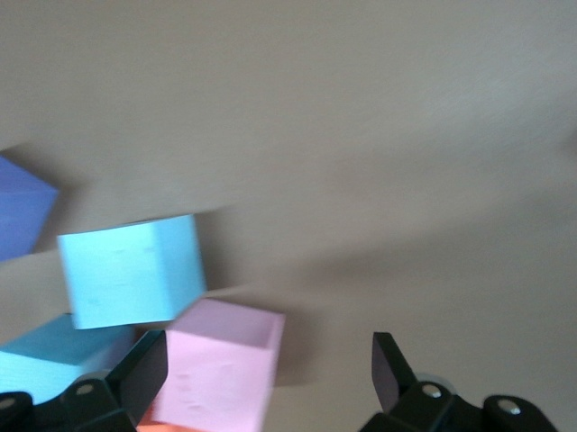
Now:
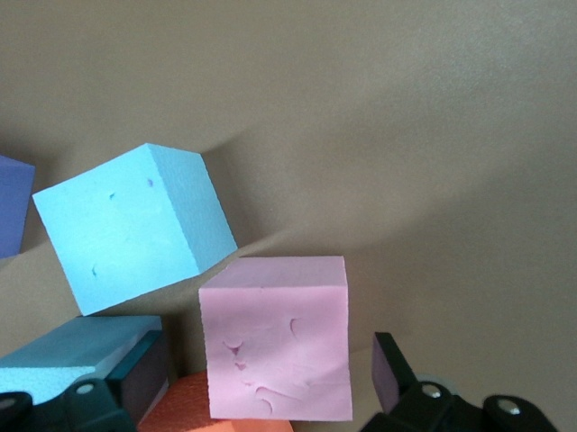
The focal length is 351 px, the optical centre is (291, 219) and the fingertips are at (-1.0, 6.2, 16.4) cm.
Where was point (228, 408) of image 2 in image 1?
[173, 415]
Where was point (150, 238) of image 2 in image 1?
[140, 285]
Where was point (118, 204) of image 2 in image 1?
[121, 258]
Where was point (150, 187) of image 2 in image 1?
[147, 253]
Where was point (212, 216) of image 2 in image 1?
[190, 268]
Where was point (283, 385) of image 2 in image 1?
[213, 407]
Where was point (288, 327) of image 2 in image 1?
[224, 369]
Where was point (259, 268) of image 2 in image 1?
[216, 315]
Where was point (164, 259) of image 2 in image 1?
[147, 303]
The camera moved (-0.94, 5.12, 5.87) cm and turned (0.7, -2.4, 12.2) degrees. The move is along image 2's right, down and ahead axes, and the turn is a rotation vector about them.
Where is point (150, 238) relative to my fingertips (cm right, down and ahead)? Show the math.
In image 1: (140, 285)
Lens distortion: small
Corrected for the turn = (140, 285) rotated by (-0.7, 2.4, -12.2) degrees = (174, 317)
Shift in y = 317 − 238 = 79 px
Pixels from centre = 317 − 219 = 98 px
Depth = (focal length × move down − pixels from centre × move ahead) / shift = (351 × 5.12 − 98 × 5.87) / 79 = (1797.12 − 575.26) / 79 = 1221.86 / 79 = 15.5 cm
Right of the camera = (x − centre x) × depth / focal length = (150 − 291) × 15.5 / 351 = -6.2 cm
Down from the camera = (y − centre y) × depth / focal length = (238 − 219) × 15.5 / 351 = 0.8 cm
Offset = (right, down, depth) − fingertips = (-6.2, 0.8, 15.5) − (-1.0, 6.2, 16.4) = (-5.2, -5.4, -0.9) cm
If I closed now, would that point be between the fingertips? no
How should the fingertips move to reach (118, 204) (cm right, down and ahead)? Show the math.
In image 1: (121, 258)
Lens distortion: small
Corrected for the turn = (121, 258) rotated by (-0.7, 2.4, -12.2) degrees = (151, 295)
Shift in y = 295 − 204 = 91 px
Pixels from centre = 295 − 219 = 76 px
Depth = (focal length × move down − pixels from centre × move ahead) / shift = (351 × 5.12 − 76 × 5.87) / 91 = (1797.12 − 446.12) / 91 = 1351 / 91 = 14.8 cm
Right of the camera = (x − centre x) × depth / focal length = (118 − 291) × 14.8 / 351 = -7.3 cm
Down from the camera = (y − centre y) × depth / focal length = (204 − 219) × 14.8 / 351 = -0.6 cm
Offset = (right, down, depth) − fingertips = (-7.3, -0.6, 14.8) − (-1.0, 6.2, 16.4) = (-6.3, -6.8, -1.6) cm
If I closed now, would that point be between the fingertips? no
